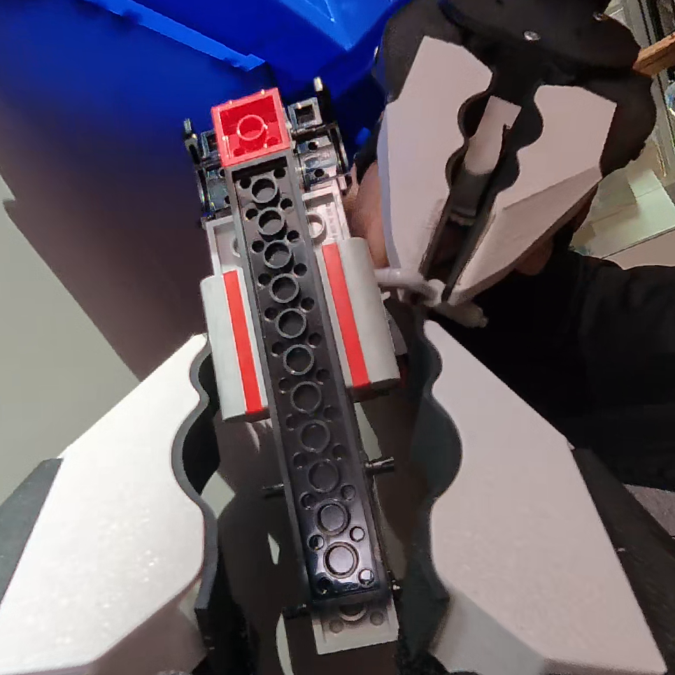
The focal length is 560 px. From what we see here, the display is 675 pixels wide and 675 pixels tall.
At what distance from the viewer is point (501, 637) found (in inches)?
2.48

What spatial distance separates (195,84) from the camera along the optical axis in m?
0.248

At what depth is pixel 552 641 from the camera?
0.205 feet

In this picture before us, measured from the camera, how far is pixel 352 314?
118 mm

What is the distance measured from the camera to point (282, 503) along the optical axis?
0.629ft

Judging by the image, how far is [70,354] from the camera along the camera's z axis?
0.461 feet

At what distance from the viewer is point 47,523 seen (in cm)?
7.6

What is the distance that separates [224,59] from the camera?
0.272 metres

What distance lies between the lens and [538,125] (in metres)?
0.175

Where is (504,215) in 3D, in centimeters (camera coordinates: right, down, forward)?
(4.1, -2.9, 14.4)
